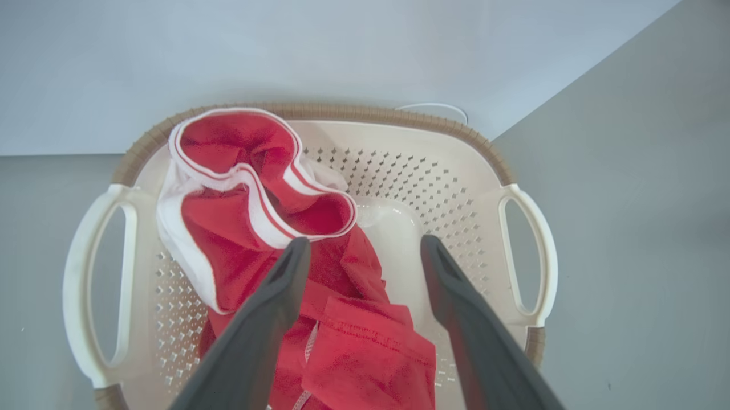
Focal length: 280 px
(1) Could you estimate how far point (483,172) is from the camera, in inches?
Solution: ~9.4in
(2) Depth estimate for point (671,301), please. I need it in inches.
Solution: ~16.4in
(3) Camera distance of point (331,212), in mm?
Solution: ~233mm
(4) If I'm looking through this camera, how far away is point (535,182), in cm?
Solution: ~41.0cm
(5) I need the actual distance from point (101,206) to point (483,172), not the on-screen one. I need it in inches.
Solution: ~10.6in
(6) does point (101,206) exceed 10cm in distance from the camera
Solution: Yes
